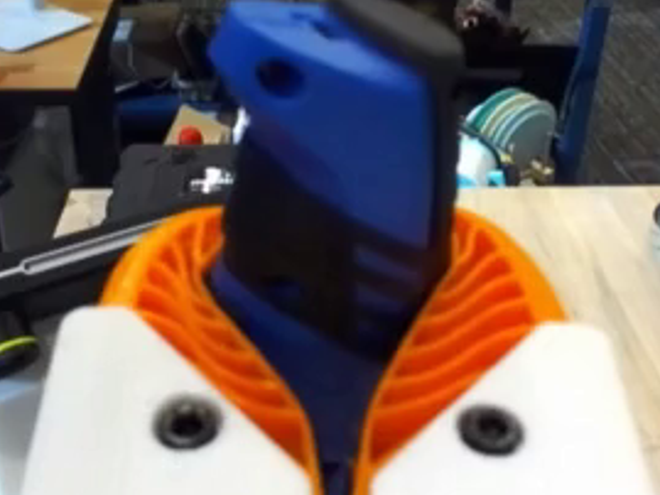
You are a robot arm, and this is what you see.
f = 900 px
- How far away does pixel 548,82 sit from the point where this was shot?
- roughly 2587 mm
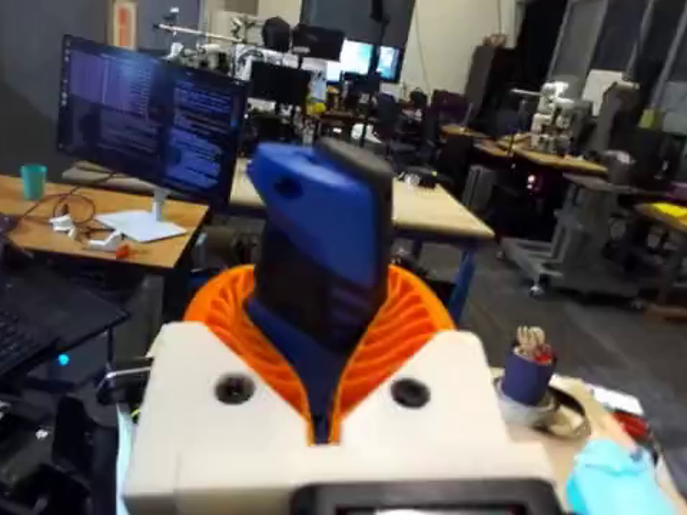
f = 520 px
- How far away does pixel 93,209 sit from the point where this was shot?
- roughly 1669 mm
